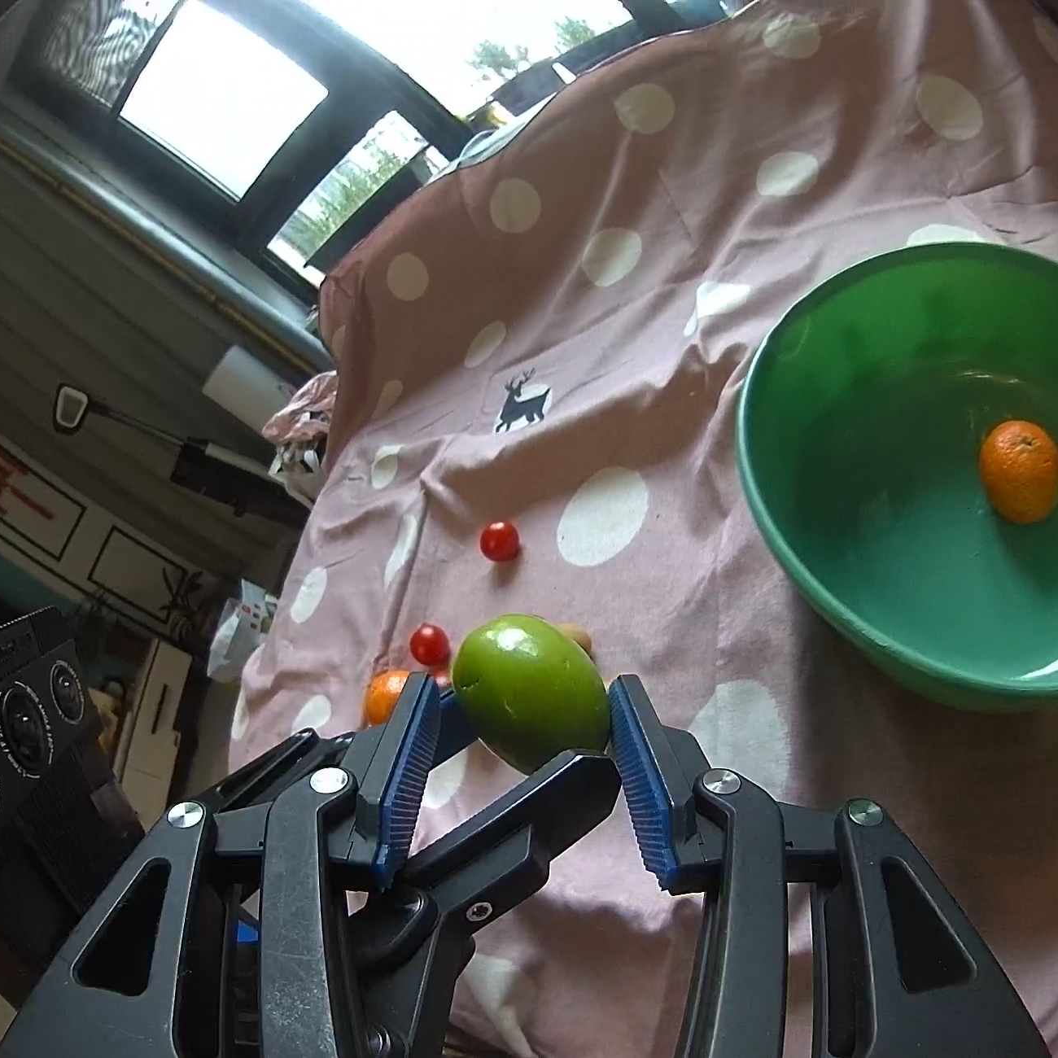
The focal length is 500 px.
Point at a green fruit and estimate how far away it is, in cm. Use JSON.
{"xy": [526, 684], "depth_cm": 10.7}
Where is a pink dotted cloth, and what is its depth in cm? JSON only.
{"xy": [545, 332], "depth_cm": 46.1}
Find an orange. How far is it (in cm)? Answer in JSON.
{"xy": [382, 692], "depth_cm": 29.7}
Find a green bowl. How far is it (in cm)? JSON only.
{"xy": [875, 391], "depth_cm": 19.4}
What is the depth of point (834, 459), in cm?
19.8
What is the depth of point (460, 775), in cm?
27.4
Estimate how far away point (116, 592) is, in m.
1.762
